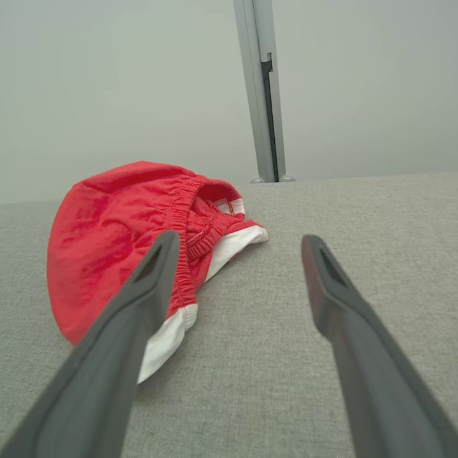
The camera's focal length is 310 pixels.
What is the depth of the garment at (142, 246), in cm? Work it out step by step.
Actual size ≈ 16.4 cm
Edge pixels: (67, 338), (201, 175)
Apparent size = √((201 - 67)² + (338 - 175)²) = 211 px
Depth = focal length × actual size / apparent size = 310 × 16.4 / 211 = 24.1 cm
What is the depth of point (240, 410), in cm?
17.1
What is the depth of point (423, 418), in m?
0.054
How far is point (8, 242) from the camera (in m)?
0.384
